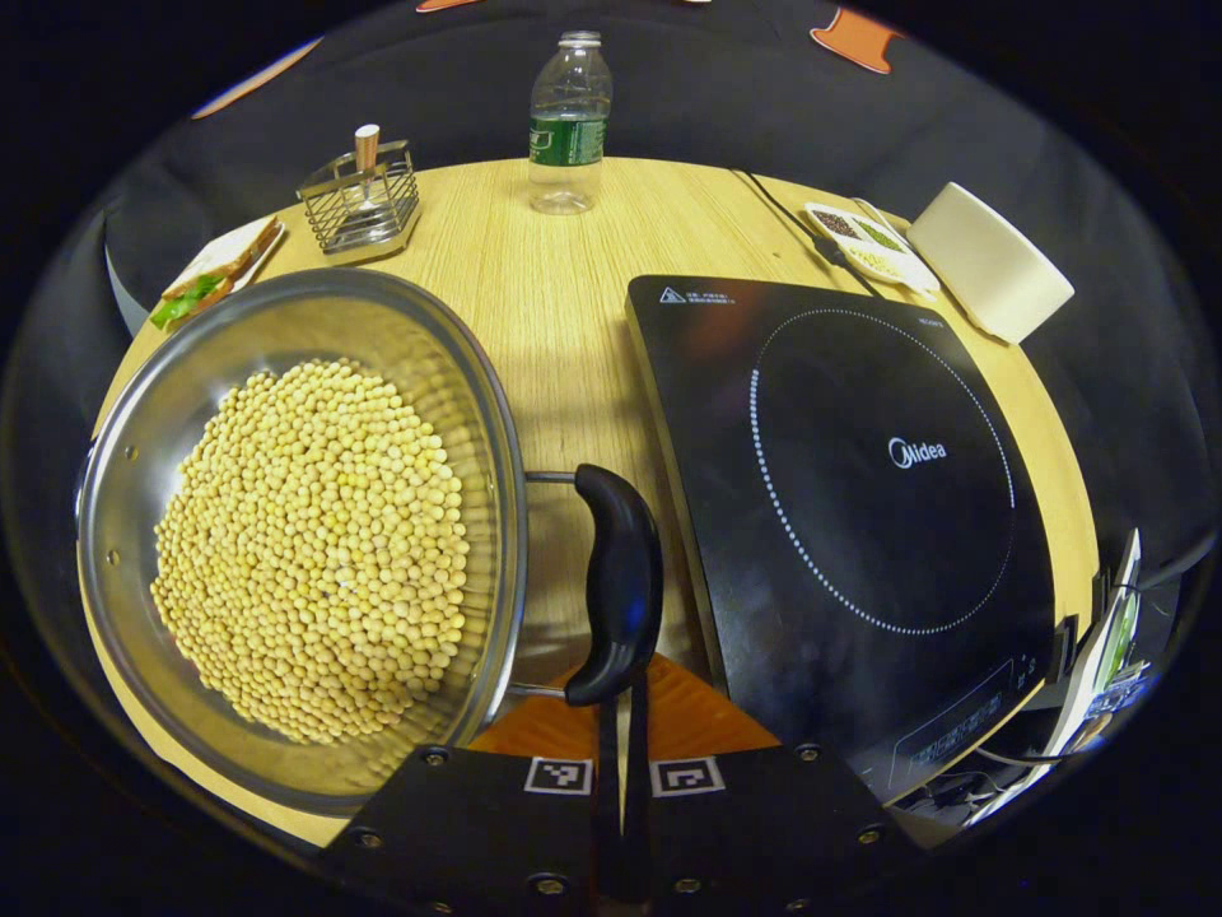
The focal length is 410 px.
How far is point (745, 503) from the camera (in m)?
0.136
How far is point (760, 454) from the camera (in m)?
0.145
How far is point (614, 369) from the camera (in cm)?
21.3
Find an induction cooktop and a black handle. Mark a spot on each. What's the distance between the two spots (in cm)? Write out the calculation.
Induction cooktop: pixel (844, 462), depth ≈ 14.6 cm
Black handle: pixel (624, 568), depth ≈ 10.7 cm
Difference in the image plane ≈ 9.8 cm
Depth difference = 14.6 - 10.7 = 3.9 cm
Total distance = √(difference in the image plane² + depth difference²) = √(9.8² + 3.9²) = 10.5 cm
